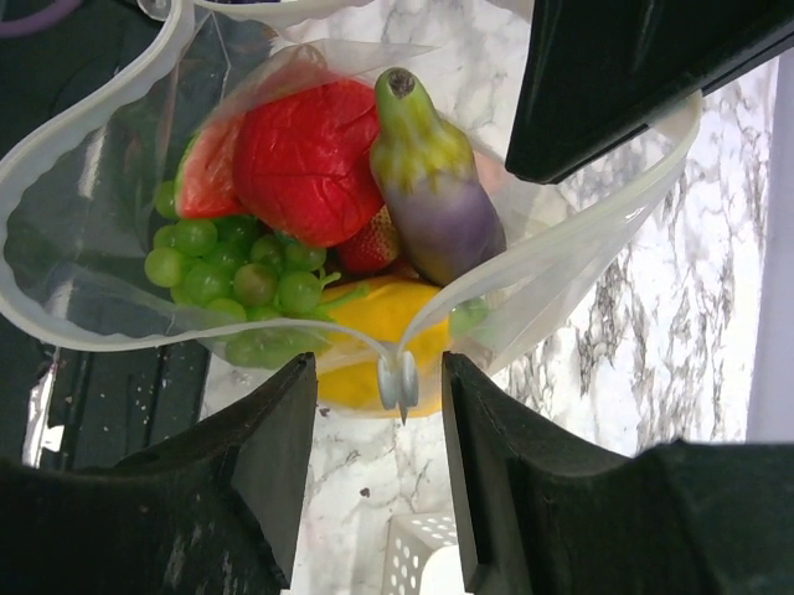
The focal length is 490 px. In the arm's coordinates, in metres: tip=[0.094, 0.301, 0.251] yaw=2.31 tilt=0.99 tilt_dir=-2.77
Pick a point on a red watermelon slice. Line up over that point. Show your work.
Red watermelon slice: at (205, 195)
Going straight down, the gripper lands at: (381, 364)
Offset right in the picture ≈ -0.042 m
Offset up in the picture ≈ 0.067 m
Picture right, in the arm's axes = (cos(yaw), sin(yaw)) = (cos(2.31), sin(2.31)) = (-0.674, 0.739)
Picture up, in the arm's axes = (-sin(yaw), cos(yaw)) = (-0.739, -0.674)
Move = offset right × picture right + offset up × picture up = -0.042 × (-0.674, 0.739) + 0.067 × (-0.739, -0.674) = (-0.021, -0.076) m
Goal = tip + move = (0.094, 0.301) + (-0.021, -0.076) = (0.073, 0.225) m
Distance to move = √((-0.021)² + (-0.076)²) = 0.079 m
Lined up before the move (within 0.02 m)? 0.079 ≥ 0.02, so no
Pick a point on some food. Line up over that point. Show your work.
Food: at (304, 180)
Going straight down, the gripper lands at: (381, 364)
Offset right in the picture ≈ -0.014 m
Offset up in the picture ≈ 0.064 m
Picture right, in the arm's axes = (cos(yaw), sin(yaw)) = (cos(2.31), sin(2.31)) = (-0.674, 0.739)
Picture up, in the arm's axes = (-sin(yaw), cos(yaw)) = (-0.739, -0.674)
Move = offset right × picture right + offset up × picture up = -0.014 × (-0.674, 0.739) + 0.064 × (-0.739, -0.674) = (-0.038, -0.053) m
Goal = tip + move = (0.094, 0.301) + (-0.038, -0.053) = (0.056, 0.248) m
Distance to move = √((-0.038)² + (-0.053)²) = 0.065 m
Lined up before the move (within 0.02 m)? 0.065 ≥ 0.02, so no
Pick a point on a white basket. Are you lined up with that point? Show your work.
White basket: at (423, 558)
Going straight down, the gripper lands at: (381, 364)
Offset right in the picture ≈ 0.109 m
Offset up in the picture ≈ -0.159 m
Picture right, in the arm's axes = (cos(yaw), sin(yaw)) = (cos(2.31), sin(2.31)) = (-0.674, 0.739)
Picture up, in the arm's axes = (-sin(yaw), cos(yaw)) = (-0.739, -0.674)
Move = offset right × picture right + offset up × picture up = 0.109 × (-0.674, 0.739) + (-0.159) × (-0.739, -0.674) = (0.044, 0.188) m
Goal = tip + move = (0.094, 0.301) + (0.044, 0.188) = (0.138, 0.489) m
Distance to move = √(0.044² + 0.188²) = 0.193 m
Lined up (within 0.02 m)? 0.193 ≥ 0.02, so no
